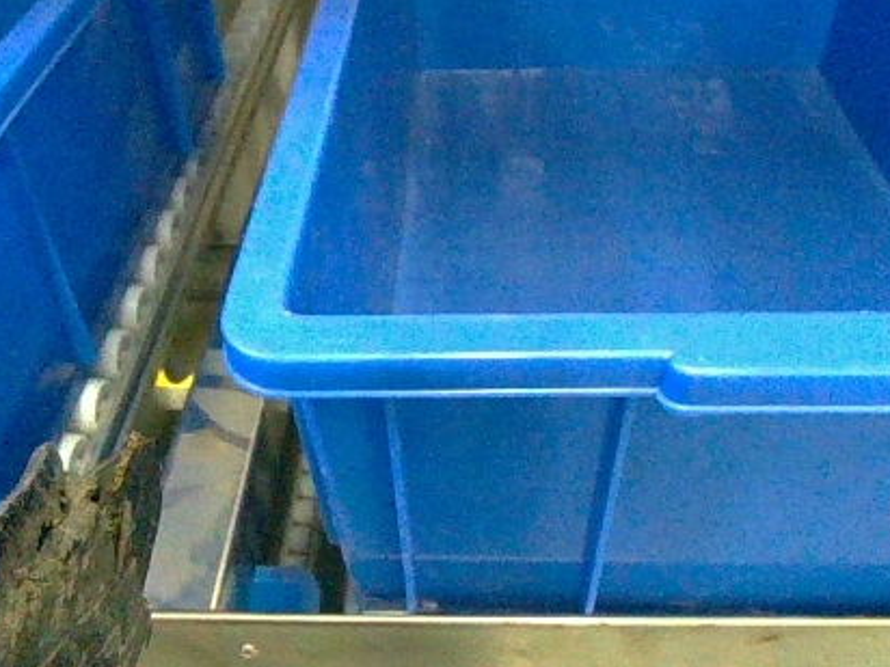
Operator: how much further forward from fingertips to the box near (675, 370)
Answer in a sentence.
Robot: The axial distance from the jaws to the box near (675, 370) is 0.100 m.
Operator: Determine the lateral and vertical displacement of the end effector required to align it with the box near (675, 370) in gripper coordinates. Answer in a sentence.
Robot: Aligning the claw with the box near (675, 370) in the tool frame takes 0.046 m to the right and 0.057 m down.
